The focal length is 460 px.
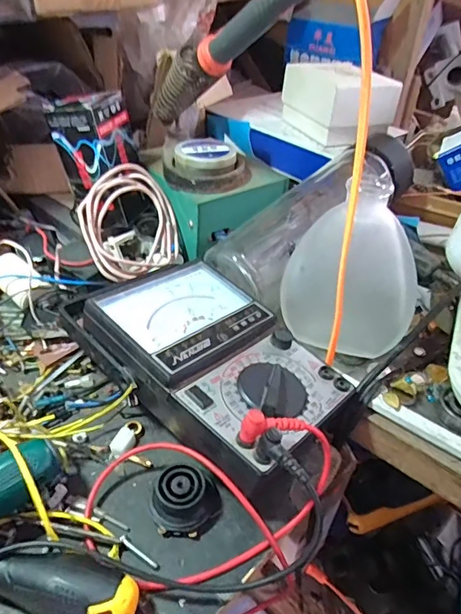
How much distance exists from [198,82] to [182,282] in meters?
0.163

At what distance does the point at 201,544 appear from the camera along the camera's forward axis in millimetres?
266

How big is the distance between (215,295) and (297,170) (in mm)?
232

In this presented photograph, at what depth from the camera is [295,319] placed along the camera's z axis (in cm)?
35.6

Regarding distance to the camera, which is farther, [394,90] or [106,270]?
[394,90]

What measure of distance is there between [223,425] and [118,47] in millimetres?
409

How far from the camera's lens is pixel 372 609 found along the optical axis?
1.885 ft

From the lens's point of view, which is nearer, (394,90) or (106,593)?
(106,593)

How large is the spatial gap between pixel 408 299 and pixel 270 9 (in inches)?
8.12

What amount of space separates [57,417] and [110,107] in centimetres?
25.5

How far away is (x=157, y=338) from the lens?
1.013 ft

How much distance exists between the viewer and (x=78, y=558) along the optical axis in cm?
23.5

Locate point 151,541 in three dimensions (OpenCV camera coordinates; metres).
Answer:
(-0.045, 0.135, 0.266)

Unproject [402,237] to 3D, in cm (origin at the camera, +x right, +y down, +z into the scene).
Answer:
(11.5, -4.6, 31.0)

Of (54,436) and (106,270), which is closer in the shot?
(54,436)

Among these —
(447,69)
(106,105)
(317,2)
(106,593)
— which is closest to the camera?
(106,593)

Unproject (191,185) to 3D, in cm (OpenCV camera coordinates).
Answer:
(-3.4, -10.6, 40.5)

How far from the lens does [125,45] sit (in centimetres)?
49.2

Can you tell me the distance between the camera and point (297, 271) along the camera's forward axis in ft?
1.089

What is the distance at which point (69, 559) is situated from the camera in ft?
0.768

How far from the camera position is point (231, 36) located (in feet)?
1.020

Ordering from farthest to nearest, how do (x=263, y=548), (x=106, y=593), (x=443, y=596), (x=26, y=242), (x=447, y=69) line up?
(x=447, y=69) > (x=443, y=596) > (x=26, y=242) > (x=263, y=548) > (x=106, y=593)

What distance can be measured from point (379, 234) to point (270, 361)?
0.115 metres
